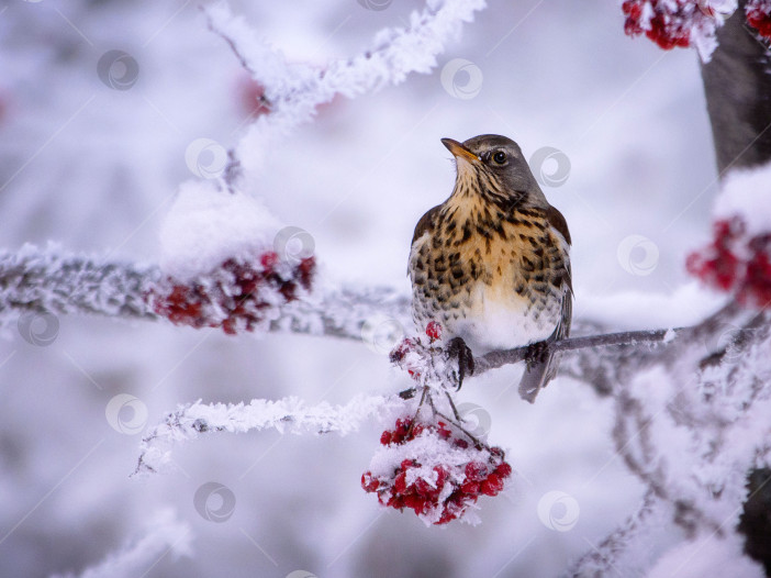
**What's the distance from my viewpoint to the bird located at (x=493, y=262) in meters? Just the number.**
0.598

**What's the distance from my viewpoint to the surface at (x=20, y=289) in meters? Just the number.**
0.653

**What's the distance from my viewpoint to the surface at (x=304, y=377) in meters? Just the number.**
0.665

